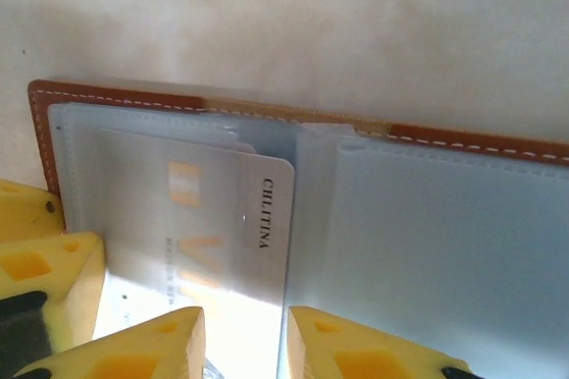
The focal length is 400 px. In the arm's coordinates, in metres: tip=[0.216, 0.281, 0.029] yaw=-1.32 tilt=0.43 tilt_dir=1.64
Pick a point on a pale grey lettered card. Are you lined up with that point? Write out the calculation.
Pale grey lettered card: at (213, 221)
Going straight down, the gripper lands at: (262, 300)
Error right in the image ≈ -0.013 m
Error up in the image ≈ 0.020 m
Image right, in the arm's axes = (cos(yaw), sin(yaw)) = (cos(-1.32), sin(-1.32)) = (0.248, -0.969)
Image up, in the arm's axes = (-sin(yaw), cos(yaw)) = (0.969, 0.248)
Move = error right · image right + error up · image up = -0.013 · (0.248, -0.969) + 0.020 · (0.969, 0.248) = (0.016, 0.018) m
Goal = tip + move = (0.216, 0.281) + (0.016, 0.018) = (0.232, 0.299) m
Distance to move = √(0.016² + 0.018²) = 0.024 m
Lined up (within 0.02 m)? 0.024 ≥ 0.02, so no
